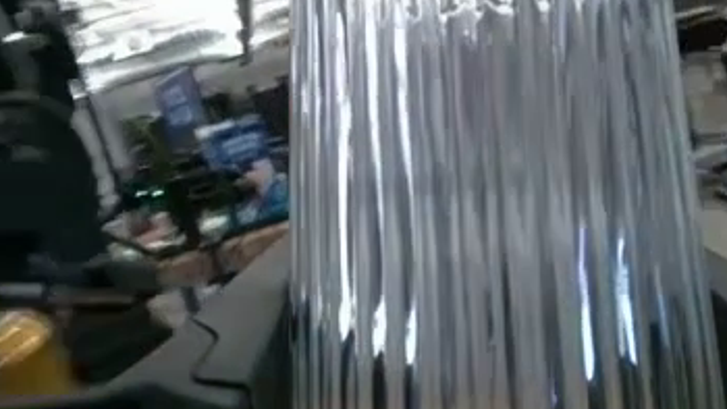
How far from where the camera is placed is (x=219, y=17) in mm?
4900

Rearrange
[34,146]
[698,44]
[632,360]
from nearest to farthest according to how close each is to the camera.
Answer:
[632,360]
[34,146]
[698,44]

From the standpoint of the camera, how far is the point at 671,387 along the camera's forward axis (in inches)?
2.91

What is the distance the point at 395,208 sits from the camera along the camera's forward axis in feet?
0.26

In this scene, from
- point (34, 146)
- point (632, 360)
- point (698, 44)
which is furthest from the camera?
point (698, 44)

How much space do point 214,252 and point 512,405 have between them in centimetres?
184.5

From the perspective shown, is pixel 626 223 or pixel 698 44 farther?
pixel 698 44

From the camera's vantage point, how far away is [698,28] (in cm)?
314.9

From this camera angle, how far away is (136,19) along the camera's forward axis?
486.1 cm

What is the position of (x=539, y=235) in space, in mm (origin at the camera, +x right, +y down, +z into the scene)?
(20, 3, 75)

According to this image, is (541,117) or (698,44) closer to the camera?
(541,117)

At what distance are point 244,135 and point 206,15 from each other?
312.1 centimetres

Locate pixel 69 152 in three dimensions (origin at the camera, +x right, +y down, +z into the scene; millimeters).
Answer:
(-143, -26, 341)

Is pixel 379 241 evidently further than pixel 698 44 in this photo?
No

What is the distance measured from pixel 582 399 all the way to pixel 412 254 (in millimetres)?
25

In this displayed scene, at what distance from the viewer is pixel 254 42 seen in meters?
4.92

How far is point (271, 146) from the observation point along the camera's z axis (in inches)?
86.00

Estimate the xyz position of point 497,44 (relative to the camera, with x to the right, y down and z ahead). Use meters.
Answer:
(0.016, -0.019, 0.078)

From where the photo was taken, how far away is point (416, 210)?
7.8cm

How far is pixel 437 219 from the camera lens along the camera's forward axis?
0.08 metres

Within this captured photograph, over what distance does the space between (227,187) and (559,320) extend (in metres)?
1.95

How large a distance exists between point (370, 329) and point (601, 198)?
31 mm
